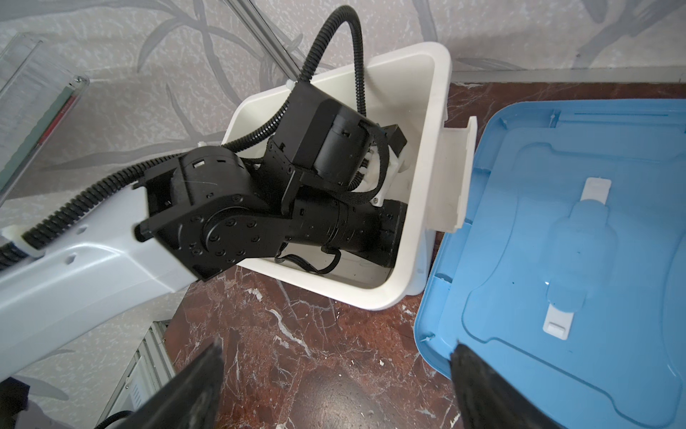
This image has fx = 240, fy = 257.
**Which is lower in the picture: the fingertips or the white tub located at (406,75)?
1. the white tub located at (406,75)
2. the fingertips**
2

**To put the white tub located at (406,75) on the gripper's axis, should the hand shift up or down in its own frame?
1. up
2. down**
1

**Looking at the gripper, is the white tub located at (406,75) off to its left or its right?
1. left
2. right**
2

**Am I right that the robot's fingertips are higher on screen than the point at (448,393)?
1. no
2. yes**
2

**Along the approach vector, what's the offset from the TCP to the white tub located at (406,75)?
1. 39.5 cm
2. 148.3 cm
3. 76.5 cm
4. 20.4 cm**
4

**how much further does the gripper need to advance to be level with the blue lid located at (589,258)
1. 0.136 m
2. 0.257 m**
1

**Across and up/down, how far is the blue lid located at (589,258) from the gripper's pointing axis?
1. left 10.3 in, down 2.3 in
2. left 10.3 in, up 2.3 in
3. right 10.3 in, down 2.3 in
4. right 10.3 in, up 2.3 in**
3

